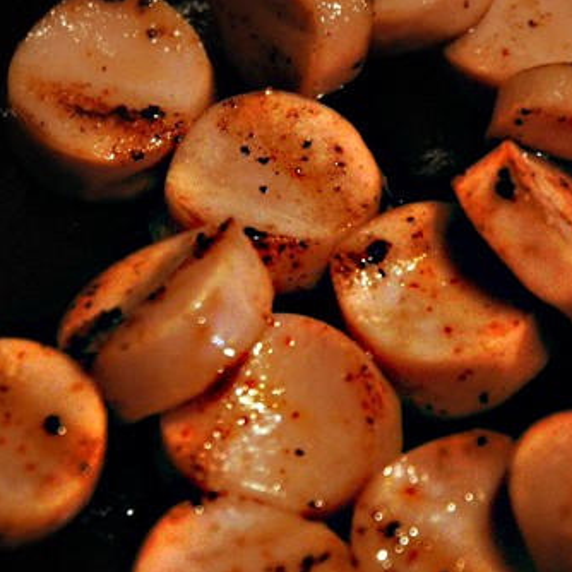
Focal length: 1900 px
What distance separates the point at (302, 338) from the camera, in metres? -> Along the camera's viewing axis, the point at (302, 338) is 0.384 m out.
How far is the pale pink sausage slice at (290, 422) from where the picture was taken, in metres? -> The picture puts the pale pink sausage slice at (290, 422) at a depth of 0.377 m.
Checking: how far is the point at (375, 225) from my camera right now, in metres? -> The camera is separated from the point at (375, 225) by 0.400 m.
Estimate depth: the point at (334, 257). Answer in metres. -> The point at (334, 257) lies at roughly 0.397 m from the camera.
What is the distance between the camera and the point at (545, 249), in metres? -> From the look of it, the point at (545, 249) is 0.378 m from the camera.
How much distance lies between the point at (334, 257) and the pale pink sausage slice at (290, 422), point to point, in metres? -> Measured in 3D, the distance from the point at (334, 257) to the pale pink sausage slice at (290, 422) is 0.039 m.
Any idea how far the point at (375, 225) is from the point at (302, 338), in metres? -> The point at (375, 225) and the point at (302, 338) are 0.032 m apart.
